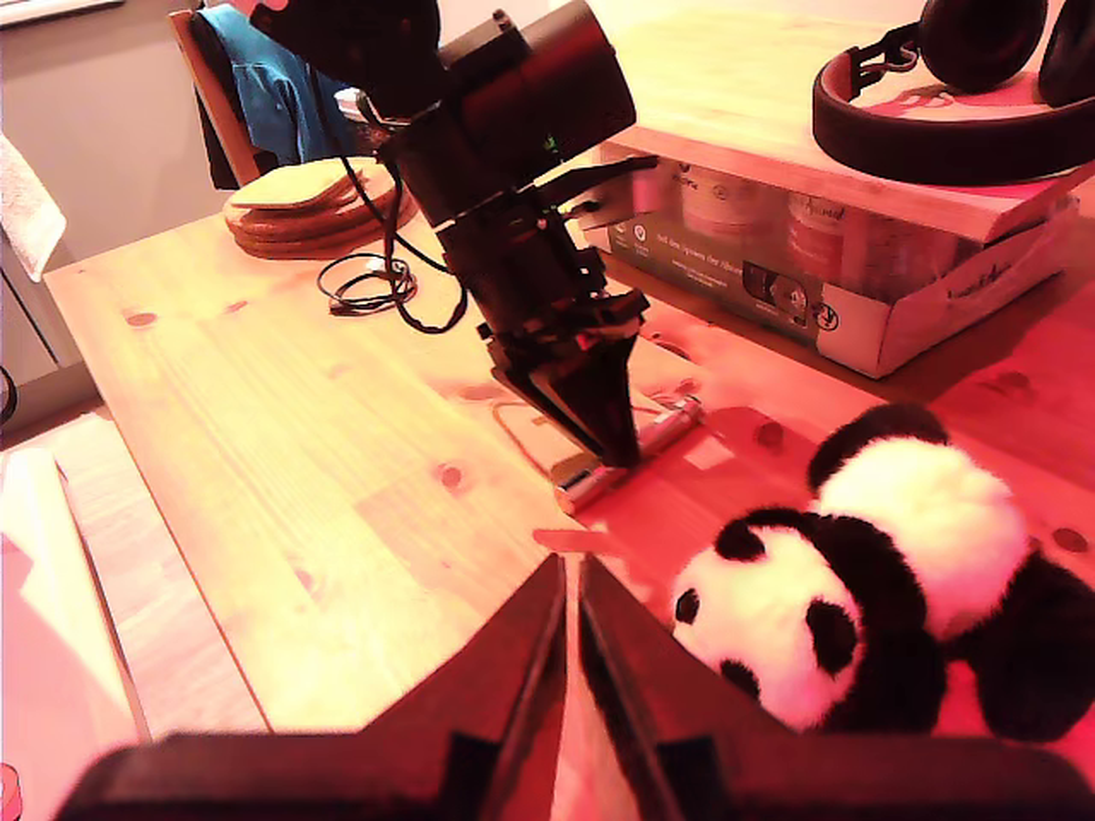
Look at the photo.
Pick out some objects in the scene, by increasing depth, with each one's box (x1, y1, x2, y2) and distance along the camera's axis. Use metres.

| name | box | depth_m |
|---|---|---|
| black and white panda plush | [674, 405, 1095, 741] | 0.289 |
| black headphones | [813, 0, 1095, 185] | 0.463 |
| wooden board | [48, 217, 1095, 729] | 0.466 |
| wooden board | [613, 9, 1051, 241] | 0.553 |
| round wooden coaster | [228, 157, 380, 210] | 0.811 |
| white towel | [0, 133, 67, 282] | 1.586 |

